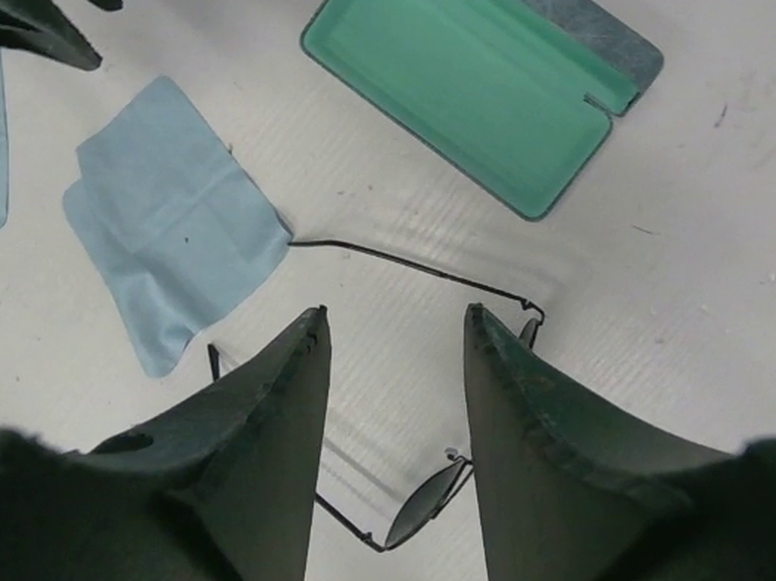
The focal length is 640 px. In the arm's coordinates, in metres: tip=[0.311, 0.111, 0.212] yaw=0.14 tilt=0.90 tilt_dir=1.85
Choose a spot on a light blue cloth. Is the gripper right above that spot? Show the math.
Light blue cloth: pixel (174, 222)
Spot straight below the gripper: (465, 283)
Offset right in the picture: about -0.170 m
Offset up in the picture: about 0.035 m
Picture right, in the arm's axes = (cos(yaw), sin(yaw)) = (cos(0.14), sin(0.14)) = (0.990, 0.140)
Picture up, in the arm's axes = (-sin(yaw), cos(yaw)) = (-0.140, 0.990)
Move = offset right * picture right + offset up * picture up = -0.170 * (0.990, 0.140) + 0.035 * (-0.140, 0.990) = (-0.173, 0.011) m
New position = tip + move = (0.311, 0.111) + (-0.173, 0.011) = (0.138, 0.122) m
Length of the move = sqrt((-0.173)^2 + 0.011^2) = 0.173 m
Lined up (within 0.02 m)? 0.173 >= 0.02, so no
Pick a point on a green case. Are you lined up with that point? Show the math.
Green case: pixel (489, 58)
Spot straight below the gripper: (465, 283)
Offset right in the picture: about 0.014 m
Offset up in the picture: about 0.118 m
Picture right, in the arm's axes = (cos(yaw), sin(yaw)) = (cos(0.14), sin(0.14)) = (0.990, 0.140)
Picture up, in the arm's axes = (-sin(yaw), cos(yaw)) = (-0.140, 0.990)
Move = offset right * picture right + offset up * picture up = 0.014 * (0.990, 0.140) + 0.118 * (-0.140, 0.990) = (-0.003, 0.119) m
New position = tip + move = (0.311, 0.111) + (-0.003, 0.119) = (0.308, 0.230) m
Length of the move = sqrt((-0.003)^2 + 0.119^2) = 0.119 m
Lined up (within 0.02 m)? 0.119 >= 0.02, so no
